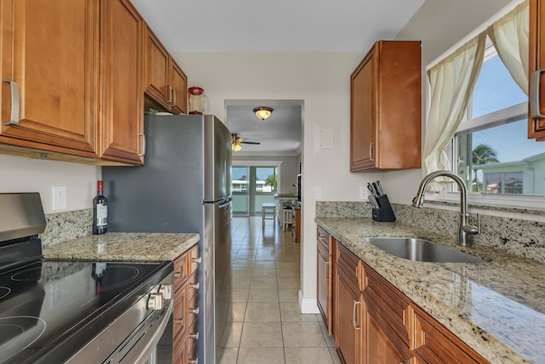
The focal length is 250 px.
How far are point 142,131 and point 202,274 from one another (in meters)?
0.93

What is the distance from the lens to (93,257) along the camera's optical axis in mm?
1102

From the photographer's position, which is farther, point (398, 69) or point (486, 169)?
point (398, 69)

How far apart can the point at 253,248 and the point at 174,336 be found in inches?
144

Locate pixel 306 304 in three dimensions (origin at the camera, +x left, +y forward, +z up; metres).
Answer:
(-0.33, 2.42, -1.17)

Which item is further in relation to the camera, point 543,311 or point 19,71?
point 19,71

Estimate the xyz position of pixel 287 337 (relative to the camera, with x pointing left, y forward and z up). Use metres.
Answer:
(-0.12, 2.03, -1.24)

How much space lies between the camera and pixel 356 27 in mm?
2069

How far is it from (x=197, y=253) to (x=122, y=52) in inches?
45.8

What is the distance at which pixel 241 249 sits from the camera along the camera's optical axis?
477 centimetres

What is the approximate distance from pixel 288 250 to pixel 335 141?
2812mm

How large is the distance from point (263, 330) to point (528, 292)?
6.08ft

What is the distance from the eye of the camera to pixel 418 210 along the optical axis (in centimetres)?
181

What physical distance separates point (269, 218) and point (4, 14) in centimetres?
872

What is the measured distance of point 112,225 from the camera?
1.56 metres

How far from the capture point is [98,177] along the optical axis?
5.22ft

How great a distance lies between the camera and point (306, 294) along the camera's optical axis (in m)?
2.44

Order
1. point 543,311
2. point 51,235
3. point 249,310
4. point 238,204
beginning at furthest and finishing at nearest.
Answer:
point 238,204, point 249,310, point 51,235, point 543,311

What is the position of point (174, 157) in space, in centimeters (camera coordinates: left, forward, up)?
(60, 156, 15)

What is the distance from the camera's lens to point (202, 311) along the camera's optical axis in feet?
5.15

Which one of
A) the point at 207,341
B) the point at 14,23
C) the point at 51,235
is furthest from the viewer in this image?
the point at 207,341

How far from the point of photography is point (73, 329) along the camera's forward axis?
0.58 meters

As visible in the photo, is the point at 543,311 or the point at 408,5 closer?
the point at 543,311
